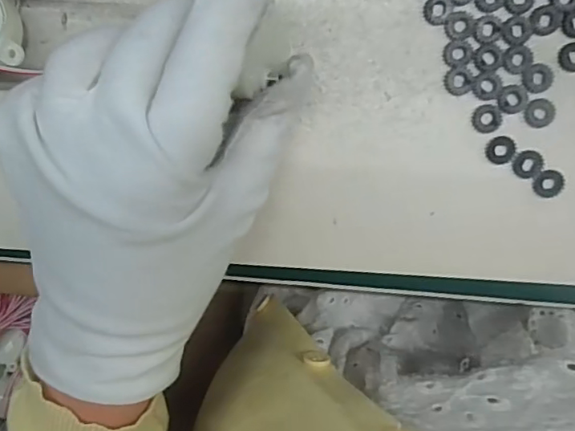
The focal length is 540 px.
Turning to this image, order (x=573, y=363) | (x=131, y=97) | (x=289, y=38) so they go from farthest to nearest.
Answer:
(x=573, y=363) > (x=289, y=38) > (x=131, y=97)

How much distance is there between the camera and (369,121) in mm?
219

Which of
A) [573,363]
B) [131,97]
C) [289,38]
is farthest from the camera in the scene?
[573,363]

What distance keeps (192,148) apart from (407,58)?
0.10 metres

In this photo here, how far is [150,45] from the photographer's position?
0.16 m

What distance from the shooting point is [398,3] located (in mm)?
214

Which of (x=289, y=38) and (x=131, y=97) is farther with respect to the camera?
(x=289, y=38)

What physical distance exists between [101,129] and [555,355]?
20.3 cm

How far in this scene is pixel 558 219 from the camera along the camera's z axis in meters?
0.23

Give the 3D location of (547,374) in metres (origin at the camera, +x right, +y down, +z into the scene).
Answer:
(0.097, 0.061, 0.237)

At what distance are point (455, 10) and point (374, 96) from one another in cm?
4.3

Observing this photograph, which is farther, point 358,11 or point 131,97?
point 358,11

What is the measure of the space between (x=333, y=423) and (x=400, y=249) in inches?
2.89

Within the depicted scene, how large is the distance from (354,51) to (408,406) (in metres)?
0.14

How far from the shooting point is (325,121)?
0.22m

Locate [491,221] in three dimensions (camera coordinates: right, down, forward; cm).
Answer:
(7.7, 0.2, 23.1)

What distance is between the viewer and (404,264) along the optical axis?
0.23 metres

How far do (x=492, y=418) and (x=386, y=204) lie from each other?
87 mm

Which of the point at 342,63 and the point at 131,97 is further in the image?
the point at 342,63

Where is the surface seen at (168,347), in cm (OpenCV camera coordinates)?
(-4.5, 4.7, 19.1)

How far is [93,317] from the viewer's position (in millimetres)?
175

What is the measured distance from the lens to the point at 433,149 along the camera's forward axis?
22.4cm

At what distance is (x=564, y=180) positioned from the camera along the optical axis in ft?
0.76
